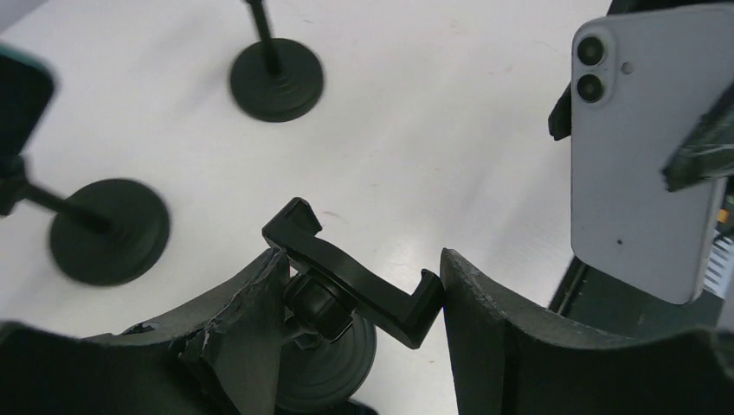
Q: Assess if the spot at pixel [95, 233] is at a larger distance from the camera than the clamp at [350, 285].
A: Yes.
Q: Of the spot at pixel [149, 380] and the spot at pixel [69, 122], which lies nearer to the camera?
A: Going with the spot at pixel [149, 380].
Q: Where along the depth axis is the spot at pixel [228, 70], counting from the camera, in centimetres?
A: Around 44.7 centimeters.
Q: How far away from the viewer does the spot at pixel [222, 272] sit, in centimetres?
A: Somewhere near 36.6 centimeters.
